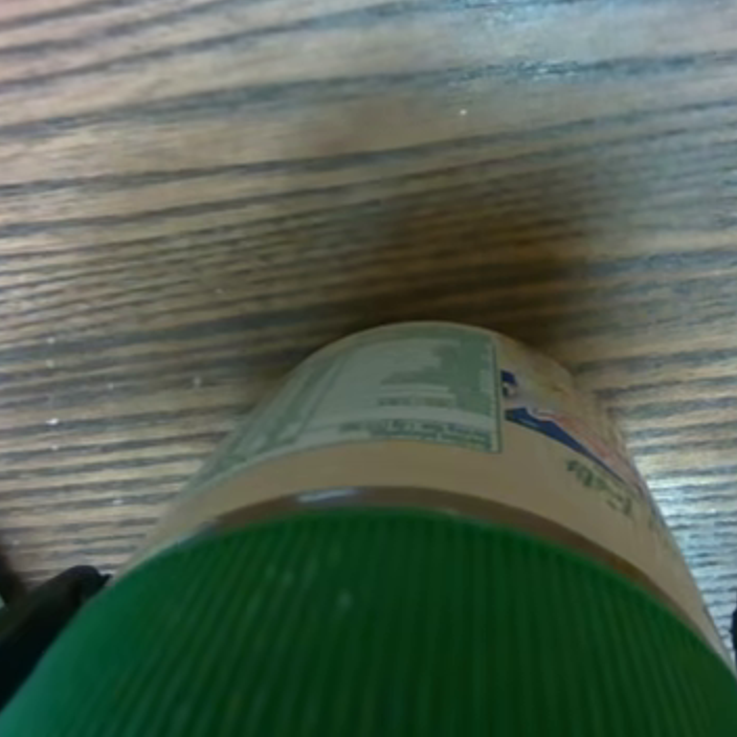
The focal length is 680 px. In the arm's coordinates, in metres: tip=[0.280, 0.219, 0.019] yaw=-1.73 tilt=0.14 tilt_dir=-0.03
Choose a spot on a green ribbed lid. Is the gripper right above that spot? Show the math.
Green ribbed lid: at (396, 622)
Spot straight below the gripper: (442, 510)
Error right in the picture ≈ -0.002 m
Error up in the picture ≈ 0.026 m, ignoring height (the point only appears below the landing spot because of the viewpoint)
Picture right, in the arm's axes = (cos(yaw), sin(yaw)) = (cos(-1.73), sin(-1.73)) = (-0.159, -0.987)
Picture up, in the arm's axes = (-sin(yaw), cos(yaw)) = (0.987, -0.159)
Move = error right × picture right + error up × picture up = -0.002 × (-0.159, -0.987) + 0.026 × (0.987, -0.159) = (0.026, -0.002) m
Goal = tip + move = (0.280, 0.219) + (0.026, -0.002) = (0.306, 0.217) m
Distance to move = √(0.026² + (-0.002)²) = 0.026 m
Lined up (within 0.02 m)? 0.026 ≥ 0.02, so no
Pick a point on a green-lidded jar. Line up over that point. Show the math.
Green-lidded jar: at (407, 576)
Spot straight below the gripper: (442, 510)
Error right in the picture ≈ -0.002 m
Error up in the picture ≈ 0.028 m, ignoring height (the point only appears below the landing spot because of the viewpoint)
Picture right, in the arm's axes = (cos(yaw), sin(yaw)) = (cos(-1.73), sin(-1.73)) = (-0.159, -0.987)
Picture up, in the arm's axes = (-sin(yaw), cos(yaw)) = (0.987, -0.159)
Move = error right × picture right + error up × picture up = -0.002 × (-0.159, -0.987) + 0.028 × (0.987, -0.159) = (0.028, -0.002) m
Goal = tip + move = (0.280, 0.219) + (0.028, -0.002) = (0.308, 0.217) m
Distance to move = √(0.028² + (-0.002)²) = 0.028 m
Lined up before the move (within 0.02 m)? 0.028 ≥ 0.02, so no
